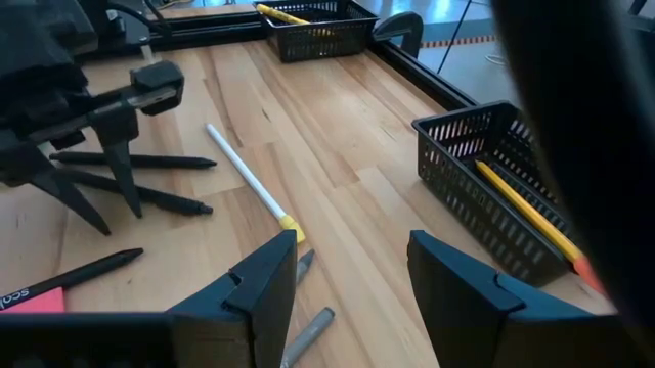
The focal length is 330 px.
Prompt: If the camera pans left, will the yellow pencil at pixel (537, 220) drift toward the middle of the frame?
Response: No

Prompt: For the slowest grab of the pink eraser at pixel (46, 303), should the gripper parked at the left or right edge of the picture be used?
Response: Right

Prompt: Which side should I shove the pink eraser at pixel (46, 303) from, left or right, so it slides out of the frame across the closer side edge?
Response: Right

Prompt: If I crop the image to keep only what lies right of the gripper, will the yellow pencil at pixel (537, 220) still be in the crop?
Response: Yes

